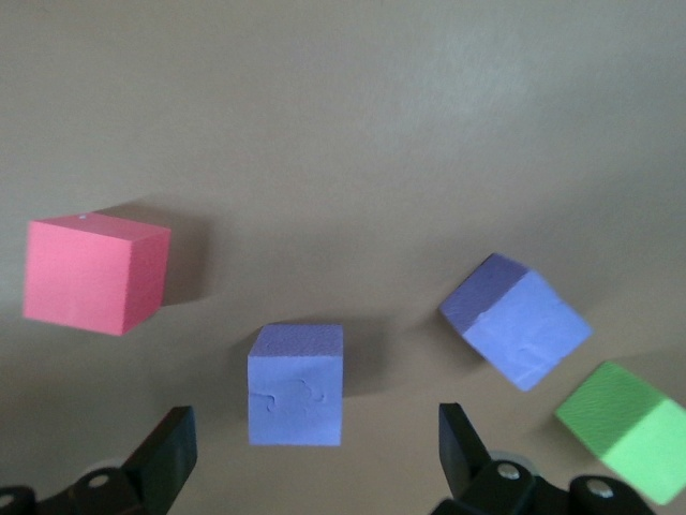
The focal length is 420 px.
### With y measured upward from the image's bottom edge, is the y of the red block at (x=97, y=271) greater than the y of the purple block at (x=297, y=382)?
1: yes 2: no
1

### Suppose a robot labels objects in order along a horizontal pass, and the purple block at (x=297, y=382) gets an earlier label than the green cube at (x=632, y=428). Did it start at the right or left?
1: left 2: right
1

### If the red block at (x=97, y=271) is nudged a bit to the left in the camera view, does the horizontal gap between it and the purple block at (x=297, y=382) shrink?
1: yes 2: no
2

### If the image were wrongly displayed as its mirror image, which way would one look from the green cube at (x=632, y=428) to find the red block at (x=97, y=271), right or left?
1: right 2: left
1

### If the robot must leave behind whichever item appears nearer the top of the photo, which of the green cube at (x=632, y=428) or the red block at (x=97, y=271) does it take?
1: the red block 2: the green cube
2

